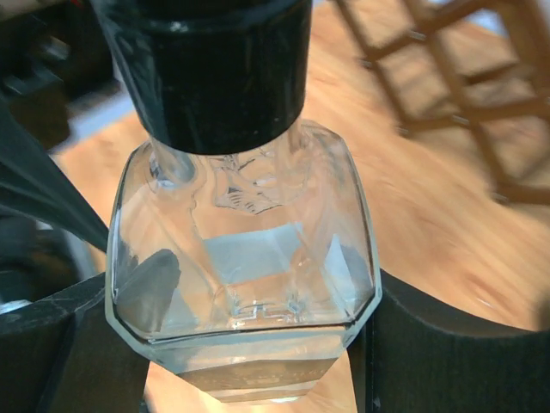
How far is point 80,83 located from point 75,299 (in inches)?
6.31

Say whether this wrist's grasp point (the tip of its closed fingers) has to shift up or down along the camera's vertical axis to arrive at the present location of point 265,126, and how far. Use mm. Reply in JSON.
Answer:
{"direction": "up", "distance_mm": 34}

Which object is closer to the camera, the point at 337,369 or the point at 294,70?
the point at 294,70

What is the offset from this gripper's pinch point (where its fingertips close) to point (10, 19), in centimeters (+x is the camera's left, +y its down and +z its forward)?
(10.7, -10.1, 0.9)

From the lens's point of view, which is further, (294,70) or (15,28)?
(15,28)

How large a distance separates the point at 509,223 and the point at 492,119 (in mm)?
130

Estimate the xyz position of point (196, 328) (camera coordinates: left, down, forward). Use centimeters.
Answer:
(1.7, 2.6, 7.7)

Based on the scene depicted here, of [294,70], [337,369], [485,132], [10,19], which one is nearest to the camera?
[294,70]

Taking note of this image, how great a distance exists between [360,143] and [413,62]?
0.19m

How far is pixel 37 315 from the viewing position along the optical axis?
0.252 feet

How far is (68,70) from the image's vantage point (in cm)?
19.3

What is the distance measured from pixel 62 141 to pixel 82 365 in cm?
16.9

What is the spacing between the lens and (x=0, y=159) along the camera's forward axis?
0.516 feet

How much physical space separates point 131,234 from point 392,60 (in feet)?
2.03

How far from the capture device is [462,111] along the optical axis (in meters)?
0.40

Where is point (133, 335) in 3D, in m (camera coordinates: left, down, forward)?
(0.031, 0.029, 0.081)

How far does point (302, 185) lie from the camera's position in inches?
3.42

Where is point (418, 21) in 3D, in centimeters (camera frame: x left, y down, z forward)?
(-14.8, -19.0, 38.0)

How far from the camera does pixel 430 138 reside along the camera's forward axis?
51.3cm

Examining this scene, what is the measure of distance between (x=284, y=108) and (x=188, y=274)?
40 millimetres

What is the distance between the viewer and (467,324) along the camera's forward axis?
7.3 centimetres

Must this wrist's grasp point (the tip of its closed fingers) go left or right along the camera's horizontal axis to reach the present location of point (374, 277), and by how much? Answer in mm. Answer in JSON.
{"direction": "right", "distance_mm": 34}

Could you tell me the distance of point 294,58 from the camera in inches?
2.55

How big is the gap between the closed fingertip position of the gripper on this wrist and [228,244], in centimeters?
6.9

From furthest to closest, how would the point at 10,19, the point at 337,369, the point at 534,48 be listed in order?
the point at 337,369, the point at 534,48, the point at 10,19

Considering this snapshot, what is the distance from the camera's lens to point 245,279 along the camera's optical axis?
3.10 inches

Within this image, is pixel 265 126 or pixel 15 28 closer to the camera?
pixel 265 126
